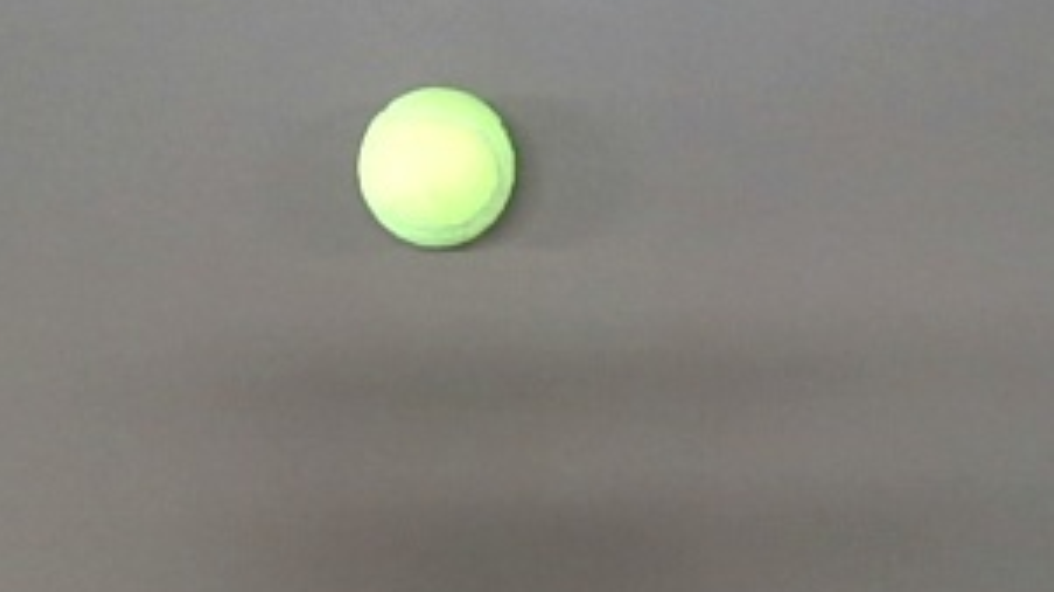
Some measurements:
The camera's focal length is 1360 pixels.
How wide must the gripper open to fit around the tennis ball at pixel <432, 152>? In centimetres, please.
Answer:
6.4 centimetres
